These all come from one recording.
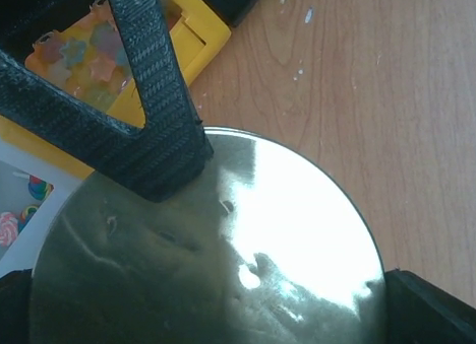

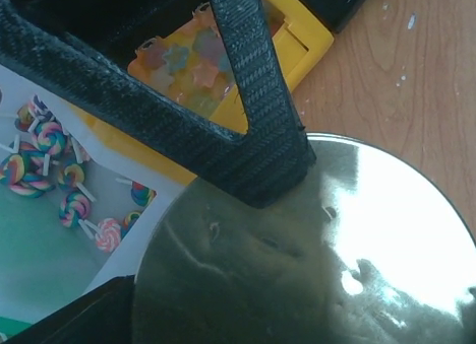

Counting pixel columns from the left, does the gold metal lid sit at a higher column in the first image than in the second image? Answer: no
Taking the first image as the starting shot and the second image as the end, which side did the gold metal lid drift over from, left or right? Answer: left
